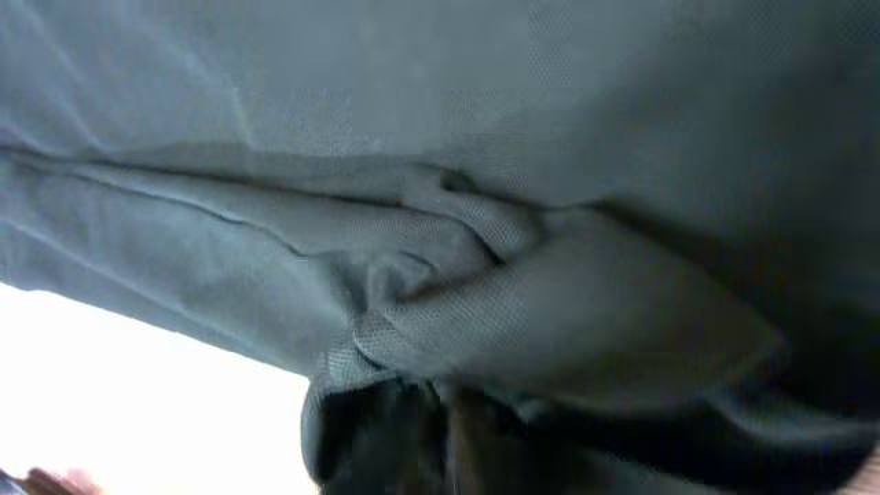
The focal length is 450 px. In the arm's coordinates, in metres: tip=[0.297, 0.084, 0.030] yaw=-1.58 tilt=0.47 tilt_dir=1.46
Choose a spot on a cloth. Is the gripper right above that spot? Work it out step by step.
Cloth: at (502, 208)
Spot straight below the gripper: (465, 368)
Error right in the picture ≈ 0.002 m
Error up in the picture ≈ 0.035 m
Picture right, in the arm's axes = (cos(yaw), sin(yaw)) = (cos(-1.58), sin(-1.58)) = (-0.009, -1.000)
Picture up, in the arm's axes = (-sin(yaw), cos(yaw)) = (1.000, -0.009)
Move = error right × picture right + error up × picture up = 0.002 × (-0.009, -1.000) + 0.035 × (1.000, -0.009) = (0.035, -0.002) m
Goal = tip + move = (0.297, 0.084) + (0.035, -0.002) = (0.332, 0.082) m
Length of the move = √(0.035² + (-0.002)²) = 0.035 m
Lined up (within 0.02 m)? 0.035 ≥ 0.02, so no
